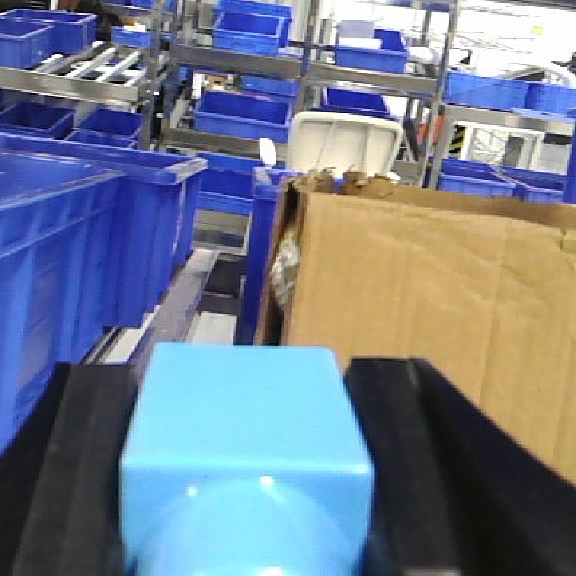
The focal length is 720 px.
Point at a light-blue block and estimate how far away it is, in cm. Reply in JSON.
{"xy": [248, 467], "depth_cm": 8.4}
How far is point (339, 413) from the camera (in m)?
0.094
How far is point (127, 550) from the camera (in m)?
0.083
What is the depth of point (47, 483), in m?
0.083
